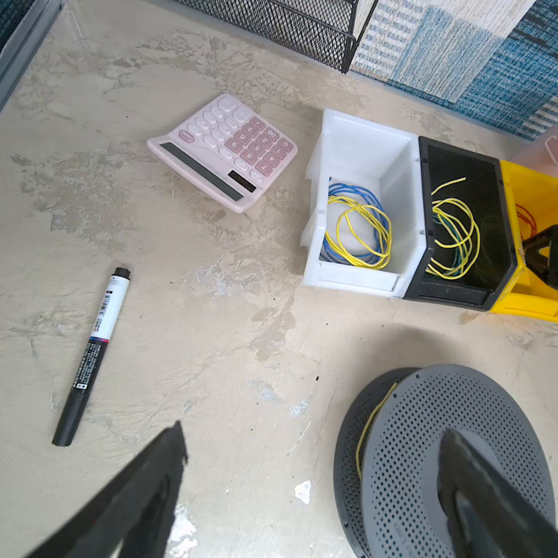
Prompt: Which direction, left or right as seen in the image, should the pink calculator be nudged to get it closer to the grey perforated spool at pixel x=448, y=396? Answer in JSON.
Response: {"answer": "right"}

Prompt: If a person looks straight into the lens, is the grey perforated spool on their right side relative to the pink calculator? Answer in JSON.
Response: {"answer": "no"}

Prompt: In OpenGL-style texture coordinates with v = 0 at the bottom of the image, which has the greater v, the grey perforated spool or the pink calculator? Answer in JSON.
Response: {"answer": "the pink calculator"}

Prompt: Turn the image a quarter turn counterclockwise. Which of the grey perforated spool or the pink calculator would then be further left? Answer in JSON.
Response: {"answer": "the pink calculator"}

